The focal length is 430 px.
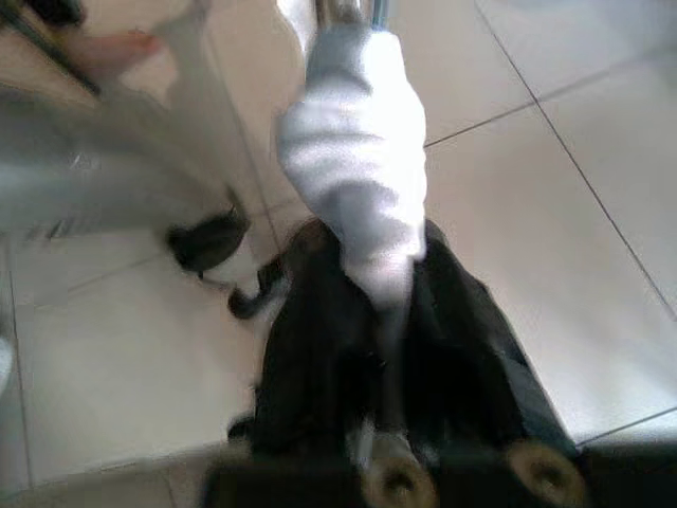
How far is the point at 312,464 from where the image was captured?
6.1cm

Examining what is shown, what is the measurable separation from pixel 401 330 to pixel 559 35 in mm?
966

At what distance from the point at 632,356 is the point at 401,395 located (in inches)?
28.23

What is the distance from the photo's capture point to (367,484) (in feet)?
0.198

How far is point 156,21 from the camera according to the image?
0.953m

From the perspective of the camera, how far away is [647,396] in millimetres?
618

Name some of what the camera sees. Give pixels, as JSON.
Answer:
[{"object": "white collar", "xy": [355, 179]}]

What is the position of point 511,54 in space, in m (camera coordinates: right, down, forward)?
(0.329, -0.383, 0.831)

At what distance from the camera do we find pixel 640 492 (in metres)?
0.064

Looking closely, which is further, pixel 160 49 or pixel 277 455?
pixel 160 49

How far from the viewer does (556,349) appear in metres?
0.664

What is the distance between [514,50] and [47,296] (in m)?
1.081

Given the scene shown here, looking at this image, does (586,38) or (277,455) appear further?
(586,38)

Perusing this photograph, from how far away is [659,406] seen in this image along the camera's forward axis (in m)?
0.611

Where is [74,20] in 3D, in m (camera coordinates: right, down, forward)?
(-0.551, -0.469, 0.861)

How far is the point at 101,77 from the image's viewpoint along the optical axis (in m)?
0.902

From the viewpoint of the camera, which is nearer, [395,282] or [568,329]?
[395,282]

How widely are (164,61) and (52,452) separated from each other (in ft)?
2.684
